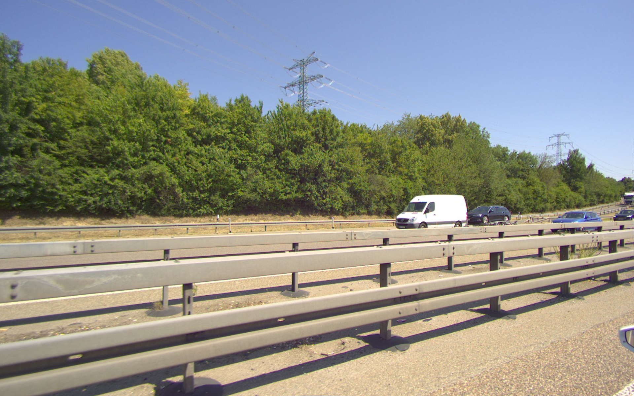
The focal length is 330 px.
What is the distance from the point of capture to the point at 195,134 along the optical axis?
28931mm

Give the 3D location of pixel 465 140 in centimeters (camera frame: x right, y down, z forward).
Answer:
(2495, -986, 5563)

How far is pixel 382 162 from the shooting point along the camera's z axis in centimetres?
4459

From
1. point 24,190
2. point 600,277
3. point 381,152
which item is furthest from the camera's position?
point 381,152

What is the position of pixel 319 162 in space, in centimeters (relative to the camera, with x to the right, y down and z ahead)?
(3, -392, 3498)

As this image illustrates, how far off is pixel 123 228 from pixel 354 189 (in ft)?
79.4

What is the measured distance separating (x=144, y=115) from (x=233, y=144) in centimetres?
757

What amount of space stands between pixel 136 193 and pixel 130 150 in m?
3.07

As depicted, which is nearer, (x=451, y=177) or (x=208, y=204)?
(x=208, y=204)

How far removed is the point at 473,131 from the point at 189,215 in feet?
184

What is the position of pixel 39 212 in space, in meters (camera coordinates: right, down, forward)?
(-18.53, 0.79, 21.49)

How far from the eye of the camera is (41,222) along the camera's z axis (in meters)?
20.9

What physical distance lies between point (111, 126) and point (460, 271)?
26.6 metres

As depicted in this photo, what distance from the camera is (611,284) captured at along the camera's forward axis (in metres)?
6.10

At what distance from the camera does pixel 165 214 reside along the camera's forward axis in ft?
85.0

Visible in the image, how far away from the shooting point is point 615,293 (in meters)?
5.56

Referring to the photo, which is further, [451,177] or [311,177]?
[451,177]

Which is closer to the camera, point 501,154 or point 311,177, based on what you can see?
point 311,177

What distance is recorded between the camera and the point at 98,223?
19494mm

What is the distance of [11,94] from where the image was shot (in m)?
20.3

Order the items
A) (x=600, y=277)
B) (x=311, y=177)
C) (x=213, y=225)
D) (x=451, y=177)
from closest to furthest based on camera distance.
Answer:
1. (x=600, y=277)
2. (x=213, y=225)
3. (x=311, y=177)
4. (x=451, y=177)

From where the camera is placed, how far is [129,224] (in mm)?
20443

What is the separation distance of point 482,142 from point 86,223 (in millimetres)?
59903
